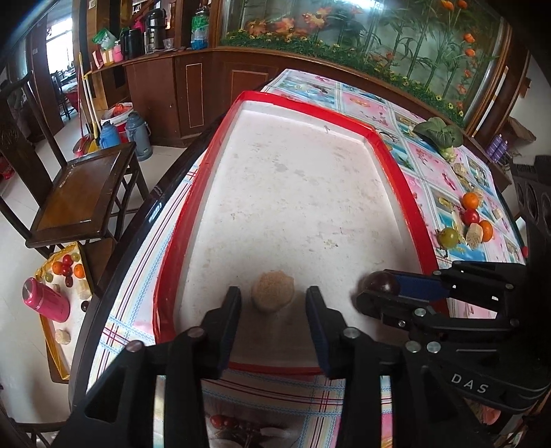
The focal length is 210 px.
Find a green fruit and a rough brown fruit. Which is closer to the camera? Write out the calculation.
Green fruit: pixel (448, 236), depth ~ 18.3 cm
Rough brown fruit: pixel (272, 291), depth ~ 11.1 cm
Depths: 11.1 < 18.3
Closer to the camera: rough brown fruit
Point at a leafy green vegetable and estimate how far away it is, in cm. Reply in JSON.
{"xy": [439, 132], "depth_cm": 33.1}
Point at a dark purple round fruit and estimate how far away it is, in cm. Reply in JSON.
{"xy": [379, 283], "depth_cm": 12.8}
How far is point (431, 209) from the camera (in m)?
0.230
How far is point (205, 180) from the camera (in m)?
0.158
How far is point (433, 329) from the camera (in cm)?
7.2
